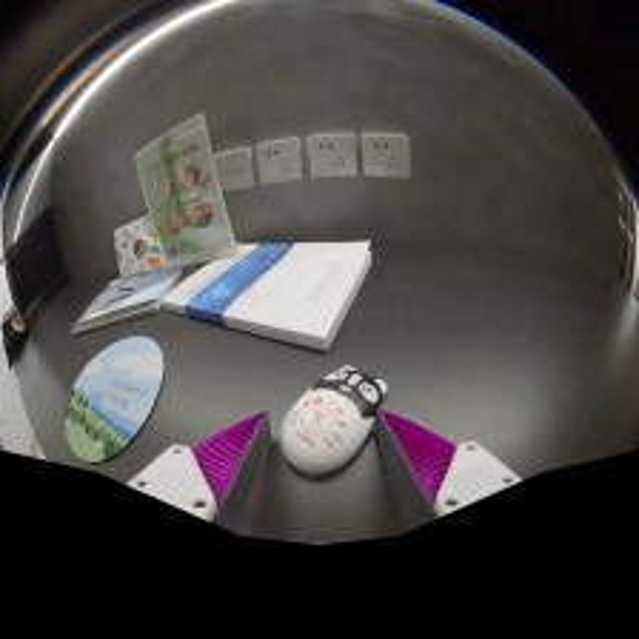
Which one is more in the foreground, the spot at (315, 275) or the round green-blue disc at (115, 395)?
the round green-blue disc at (115, 395)
Assess if the grey table at (486, 329) is at a larger distance from the camera than the sockets at (315, 152).
no
How far off is the white-and-blue book at (278, 289) from whoever took this picture? No need to be exact. Say it as you would aloud.
three hundred forty millimetres
What's the distance to the white mouse at (329, 420) from the camera position? No need to be exact. Say it as you would aloud.
one hundred fifty-three millimetres
how far away is the spot at (492, 155) from the camera in this shot
No need to be exact. Say it as you would aloud.
three hundred twenty-two millimetres
